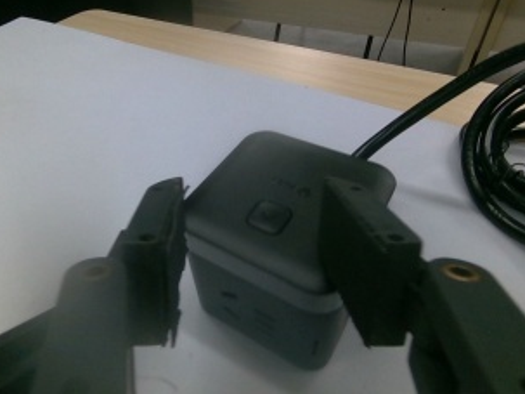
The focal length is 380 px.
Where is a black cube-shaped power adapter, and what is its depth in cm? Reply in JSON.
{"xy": [264, 288], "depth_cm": 11.7}
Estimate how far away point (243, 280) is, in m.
0.121
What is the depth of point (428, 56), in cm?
120.6
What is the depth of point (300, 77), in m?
0.328
